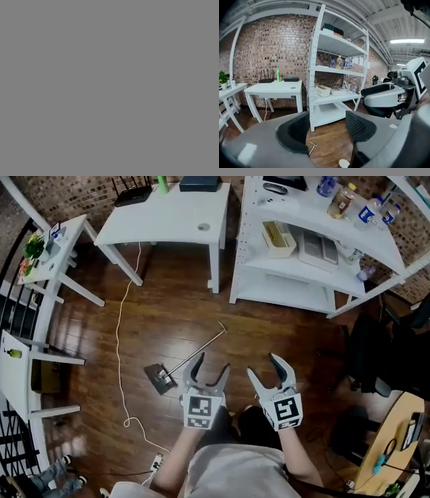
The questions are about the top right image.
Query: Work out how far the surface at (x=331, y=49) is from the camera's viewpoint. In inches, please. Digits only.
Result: 38.8
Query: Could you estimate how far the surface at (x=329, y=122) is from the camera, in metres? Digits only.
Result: 0.814
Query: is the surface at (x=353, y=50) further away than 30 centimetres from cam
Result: yes
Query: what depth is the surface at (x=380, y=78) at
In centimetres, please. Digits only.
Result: 250.6
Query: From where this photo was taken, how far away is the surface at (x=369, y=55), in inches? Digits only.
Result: 66.2
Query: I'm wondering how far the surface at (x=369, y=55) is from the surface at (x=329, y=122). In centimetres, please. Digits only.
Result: 265.3
